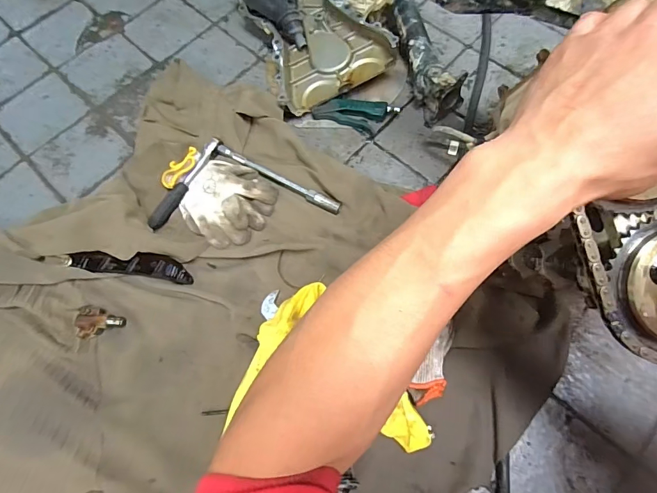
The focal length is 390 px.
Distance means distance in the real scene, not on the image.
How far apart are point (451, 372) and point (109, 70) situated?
0.828 metres

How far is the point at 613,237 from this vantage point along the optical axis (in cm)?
24.7

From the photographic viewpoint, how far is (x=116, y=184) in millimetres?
691

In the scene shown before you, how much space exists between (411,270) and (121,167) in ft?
2.153

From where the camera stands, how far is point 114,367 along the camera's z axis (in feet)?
2.025

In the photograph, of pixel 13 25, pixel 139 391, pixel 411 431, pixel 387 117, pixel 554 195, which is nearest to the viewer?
pixel 554 195

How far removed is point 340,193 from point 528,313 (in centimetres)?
34.6

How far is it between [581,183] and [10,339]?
0.762 meters

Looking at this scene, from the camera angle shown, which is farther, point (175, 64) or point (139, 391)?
point (175, 64)

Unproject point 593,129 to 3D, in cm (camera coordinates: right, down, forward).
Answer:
(13.5, -6.0, 18.5)

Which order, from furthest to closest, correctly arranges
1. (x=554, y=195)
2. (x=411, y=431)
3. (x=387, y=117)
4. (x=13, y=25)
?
(x=13, y=25) > (x=387, y=117) > (x=411, y=431) > (x=554, y=195)

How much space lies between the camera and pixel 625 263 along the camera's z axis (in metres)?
0.238

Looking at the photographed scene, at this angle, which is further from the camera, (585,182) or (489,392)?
(489,392)

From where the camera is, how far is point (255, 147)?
27.79 inches

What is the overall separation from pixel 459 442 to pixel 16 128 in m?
0.914

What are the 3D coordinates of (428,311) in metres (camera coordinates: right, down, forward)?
(0.054, 0.034, 0.207)

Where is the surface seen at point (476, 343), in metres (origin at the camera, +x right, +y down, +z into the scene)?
(0.217, 0.140, 0.565)

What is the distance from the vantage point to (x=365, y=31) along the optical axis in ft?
2.225

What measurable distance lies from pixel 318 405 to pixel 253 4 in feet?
2.389

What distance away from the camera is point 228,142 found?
2.336 feet

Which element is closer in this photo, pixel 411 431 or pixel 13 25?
pixel 411 431

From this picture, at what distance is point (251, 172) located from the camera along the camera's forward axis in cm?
68.8

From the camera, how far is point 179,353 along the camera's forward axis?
614 millimetres
